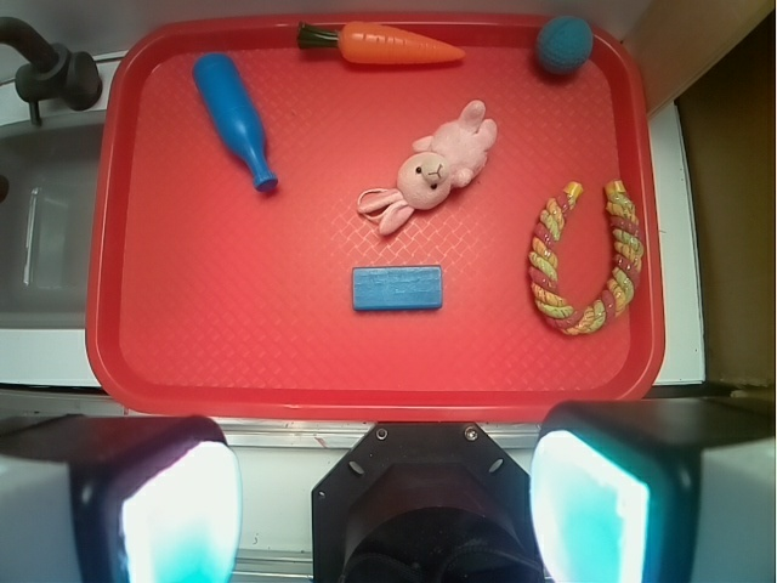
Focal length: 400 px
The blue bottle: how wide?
3.4 centimetres.
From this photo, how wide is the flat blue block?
3.1 centimetres.
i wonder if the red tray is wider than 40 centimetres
No.
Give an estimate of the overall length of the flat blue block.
6.4 centimetres.
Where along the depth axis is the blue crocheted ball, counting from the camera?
28.1 centimetres.
